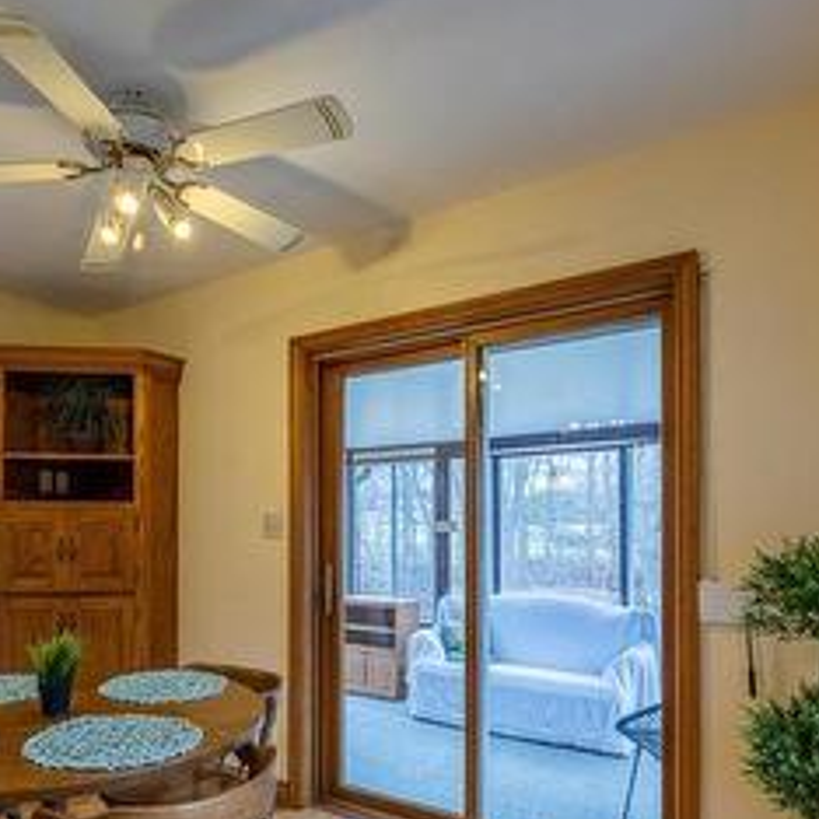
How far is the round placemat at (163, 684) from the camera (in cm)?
211.3
